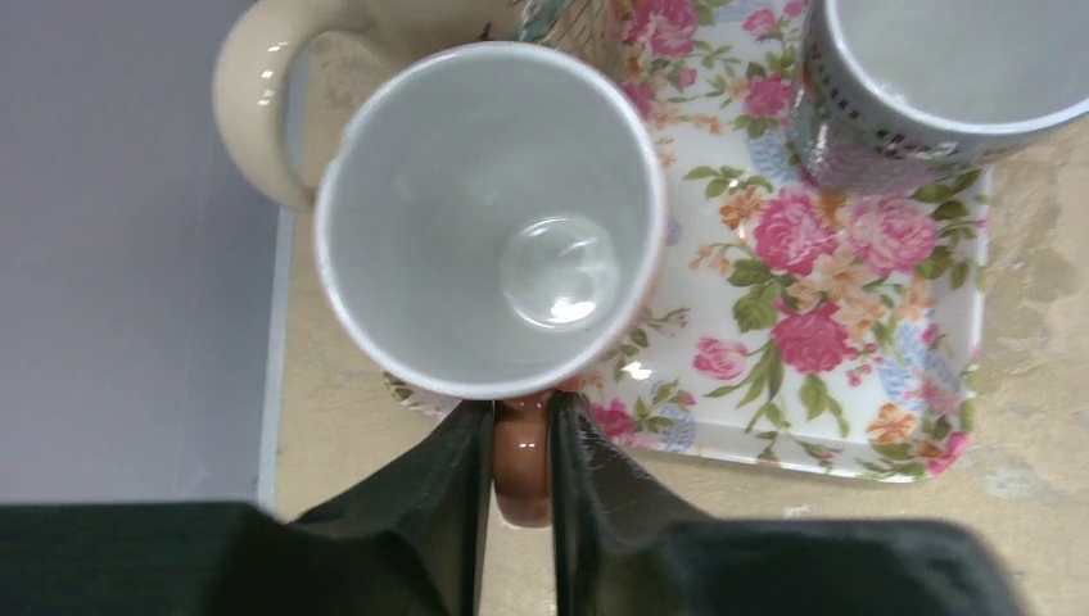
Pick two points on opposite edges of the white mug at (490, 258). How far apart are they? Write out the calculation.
Physical size ≈ 7.0 cm
Endpoints: (490, 42), (490, 398)
Size in pixels = 398 - 42 = 356 px
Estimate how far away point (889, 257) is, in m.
0.20
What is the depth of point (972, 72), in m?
0.17
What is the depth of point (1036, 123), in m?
0.11
